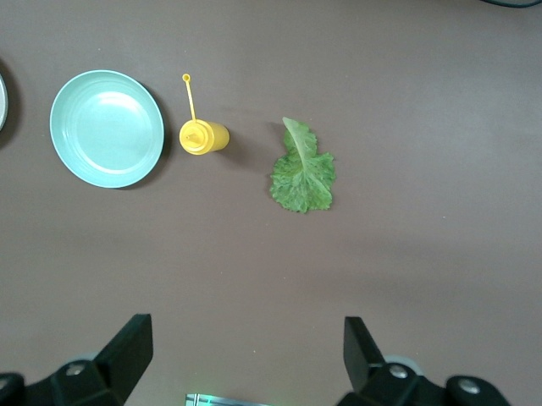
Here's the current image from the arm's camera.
Input: Scanning the photo from the right edge inward, does the green lettuce leaf show up later than the yellow squeeze bottle near <201, 137>?
Output: No.
Input: From the camera's perspective, should a hand pushing the green lettuce leaf sideways away from the gripper start on its left or right side?
Output: Left.
